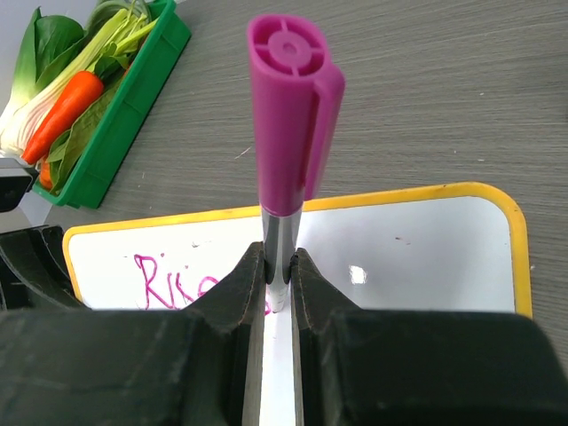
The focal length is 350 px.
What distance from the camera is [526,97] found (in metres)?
0.28

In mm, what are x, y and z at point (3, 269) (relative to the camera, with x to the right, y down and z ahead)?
(-214, 43, 261)

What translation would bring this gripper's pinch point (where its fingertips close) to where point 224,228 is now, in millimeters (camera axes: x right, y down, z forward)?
(-32, -9, 49)

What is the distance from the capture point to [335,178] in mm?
343

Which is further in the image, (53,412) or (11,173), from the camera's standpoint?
(11,173)

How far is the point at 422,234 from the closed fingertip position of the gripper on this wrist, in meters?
0.06

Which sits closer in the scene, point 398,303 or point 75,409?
point 75,409

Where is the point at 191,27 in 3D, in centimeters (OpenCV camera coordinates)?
(-16.4, -32.2, 60.1)

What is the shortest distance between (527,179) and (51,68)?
63.3 centimetres

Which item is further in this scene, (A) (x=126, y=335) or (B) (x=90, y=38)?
(B) (x=90, y=38)

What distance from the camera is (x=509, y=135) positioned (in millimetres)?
275

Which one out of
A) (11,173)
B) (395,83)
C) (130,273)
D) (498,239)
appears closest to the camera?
(498,239)

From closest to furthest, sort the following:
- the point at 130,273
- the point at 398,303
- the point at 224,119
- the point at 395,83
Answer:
1. the point at 398,303
2. the point at 130,273
3. the point at 395,83
4. the point at 224,119

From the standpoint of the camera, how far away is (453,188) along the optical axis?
145 mm

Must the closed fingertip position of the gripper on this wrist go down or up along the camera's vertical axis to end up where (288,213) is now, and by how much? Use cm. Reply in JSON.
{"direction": "up", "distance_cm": 1.8}

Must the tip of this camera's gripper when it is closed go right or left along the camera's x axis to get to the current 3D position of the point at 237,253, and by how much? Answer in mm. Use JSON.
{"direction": "left", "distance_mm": 25}

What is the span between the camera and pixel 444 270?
150 mm

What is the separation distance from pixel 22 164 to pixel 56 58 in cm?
32.0

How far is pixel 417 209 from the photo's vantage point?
0.15 metres

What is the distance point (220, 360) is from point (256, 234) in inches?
5.57

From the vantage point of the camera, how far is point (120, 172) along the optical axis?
549 mm

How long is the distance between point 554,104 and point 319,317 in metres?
0.30

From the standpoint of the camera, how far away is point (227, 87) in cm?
48.5

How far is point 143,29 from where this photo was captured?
0.55 metres

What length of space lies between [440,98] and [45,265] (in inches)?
14.60

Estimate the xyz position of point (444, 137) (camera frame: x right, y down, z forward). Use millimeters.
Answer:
(138, -66, 301)

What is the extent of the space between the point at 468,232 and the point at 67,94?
580 mm
